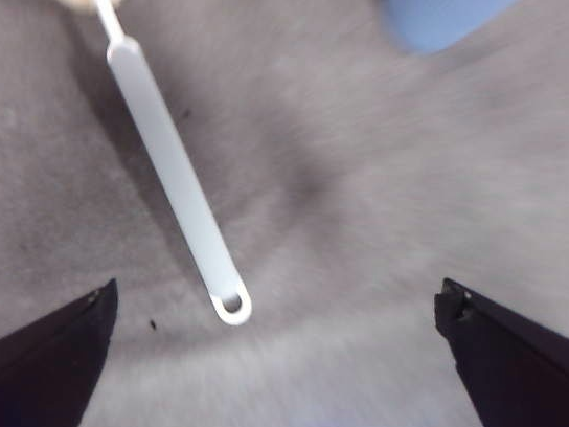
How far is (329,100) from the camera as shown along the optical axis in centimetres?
30.3

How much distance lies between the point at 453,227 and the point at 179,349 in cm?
17.9

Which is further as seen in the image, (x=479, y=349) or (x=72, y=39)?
(x=72, y=39)

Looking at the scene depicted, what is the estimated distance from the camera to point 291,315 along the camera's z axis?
270 mm

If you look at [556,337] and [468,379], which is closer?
[556,337]

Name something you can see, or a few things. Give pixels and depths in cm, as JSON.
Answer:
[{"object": "cup brush", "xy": [174, 173], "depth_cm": 25.8}]

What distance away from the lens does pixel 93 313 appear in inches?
4.47

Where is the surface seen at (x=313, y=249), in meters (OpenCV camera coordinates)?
(0.017, 0.021, 0.280)

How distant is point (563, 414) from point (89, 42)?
29.4cm

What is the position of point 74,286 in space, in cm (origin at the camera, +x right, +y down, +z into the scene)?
(-11.0, 3.8, 25.1)

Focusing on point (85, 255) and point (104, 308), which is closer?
point (104, 308)

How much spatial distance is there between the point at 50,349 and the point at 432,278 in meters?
0.237

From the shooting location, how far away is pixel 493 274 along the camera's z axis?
0.298 metres

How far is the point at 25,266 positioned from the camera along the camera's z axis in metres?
0.248

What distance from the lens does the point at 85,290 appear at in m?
0.251

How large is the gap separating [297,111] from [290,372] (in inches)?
6.11

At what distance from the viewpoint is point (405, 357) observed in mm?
277

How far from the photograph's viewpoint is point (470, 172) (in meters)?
0.311
